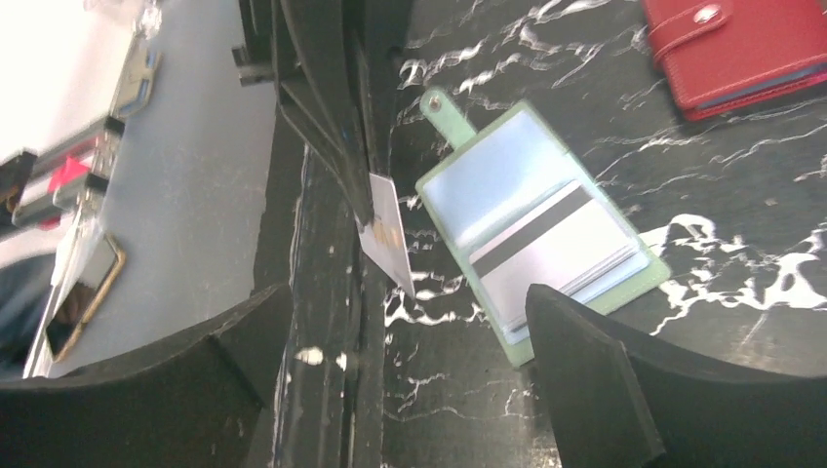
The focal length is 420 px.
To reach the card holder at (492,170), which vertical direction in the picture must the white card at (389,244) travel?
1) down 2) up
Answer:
2) up
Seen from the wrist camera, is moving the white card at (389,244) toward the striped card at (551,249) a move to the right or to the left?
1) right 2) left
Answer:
1) right
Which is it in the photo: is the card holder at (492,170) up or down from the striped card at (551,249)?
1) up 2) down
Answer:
1) up
